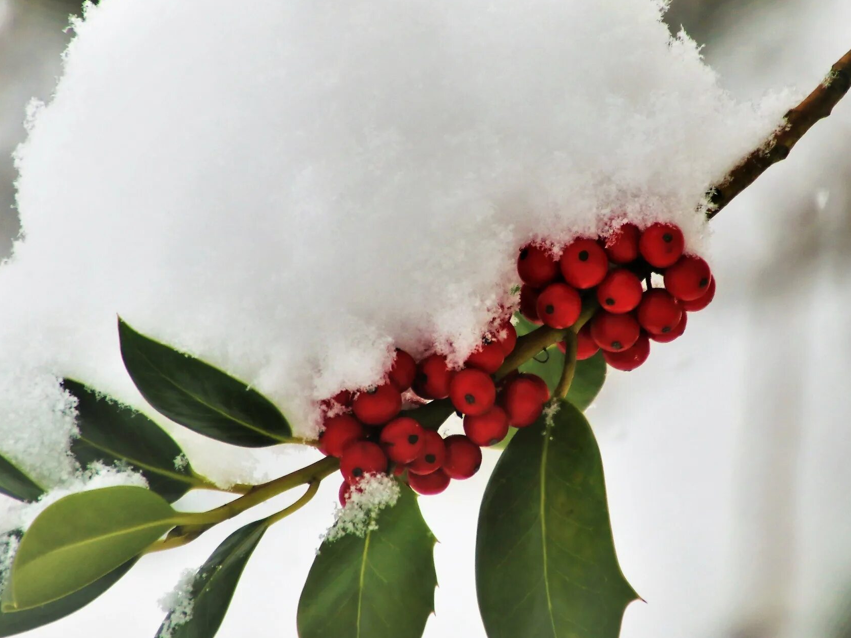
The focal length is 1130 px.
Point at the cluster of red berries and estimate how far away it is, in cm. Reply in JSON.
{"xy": [521, 392], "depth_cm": 19.3}
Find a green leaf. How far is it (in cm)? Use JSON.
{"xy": [551, 566], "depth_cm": 19.3}
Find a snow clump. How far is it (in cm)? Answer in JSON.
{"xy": [325, 155], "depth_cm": 18.7}
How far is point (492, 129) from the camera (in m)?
0.193
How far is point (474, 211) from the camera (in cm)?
18.8
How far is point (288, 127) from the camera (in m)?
0.190
